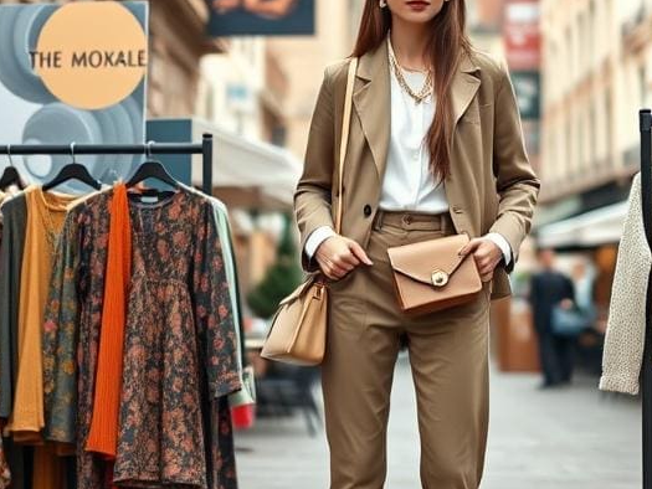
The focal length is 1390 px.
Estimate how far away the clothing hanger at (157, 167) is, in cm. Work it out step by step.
Edge pixels: (126, 183), (189, 155)
True size ~ 24.5 cm
Size in pixels = sqrt((189 - 126)**2 + (183 - 155)**2) = 69 px
Depth = focal length * true size / size in pixels = 1390 * 24.5 / 69 = 493.6 cm
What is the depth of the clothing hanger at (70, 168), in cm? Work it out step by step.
Edge pixels: (41, 186), (101, 186)
True size ~ 22.1 cm
Size in pixels = 101 - 41 = 60 px
Depth = focal length * true size / size in pixels = 1390 * 22.1 / 60 = 512.0 cm
